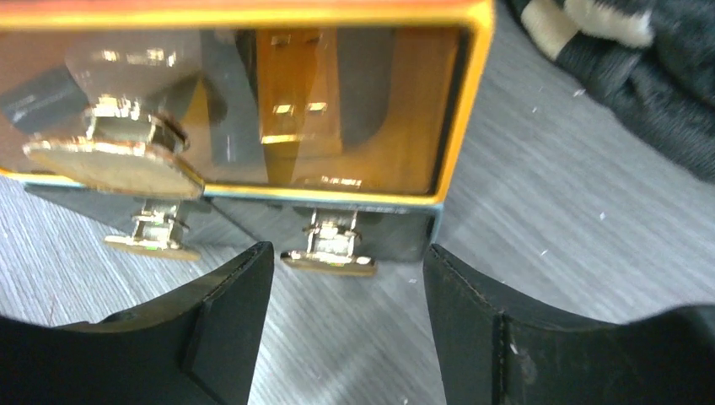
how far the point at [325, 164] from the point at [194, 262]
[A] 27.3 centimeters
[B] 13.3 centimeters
B
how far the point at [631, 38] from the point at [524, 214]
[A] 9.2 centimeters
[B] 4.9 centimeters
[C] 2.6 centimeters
A
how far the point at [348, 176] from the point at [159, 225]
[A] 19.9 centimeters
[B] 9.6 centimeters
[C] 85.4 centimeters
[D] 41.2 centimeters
B
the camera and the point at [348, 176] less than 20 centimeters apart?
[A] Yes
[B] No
A
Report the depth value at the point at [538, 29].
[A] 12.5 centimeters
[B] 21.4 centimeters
B
